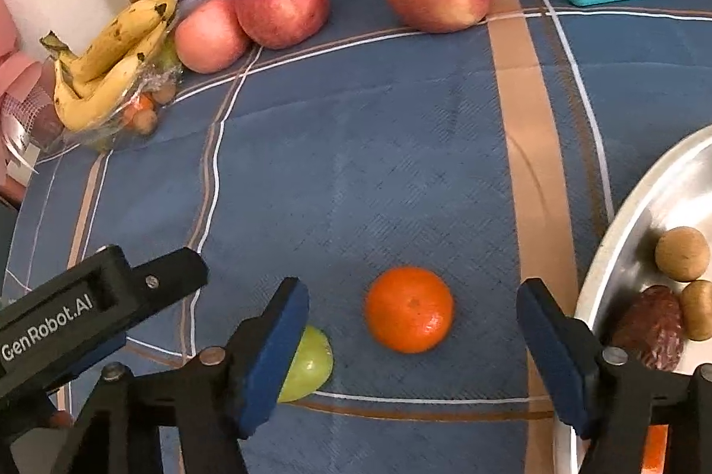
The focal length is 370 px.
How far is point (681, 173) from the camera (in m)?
0.122
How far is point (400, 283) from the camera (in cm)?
13.7
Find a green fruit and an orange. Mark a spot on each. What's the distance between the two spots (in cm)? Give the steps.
Green fruit: at (310, 368), depth ≈ 13.5 cm
Orange: at (409, 304), depth ≈ 13.3 cm
Offset in the image plane ≈ 5.2 cm
Depth offset = 13.5 - 13.3 = 0.2 cm
Distance = √(offset in the image plane² + depth offset²) = √(5.2² + 0.2²) = 5.2 cm
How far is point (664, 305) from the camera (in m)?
0.108
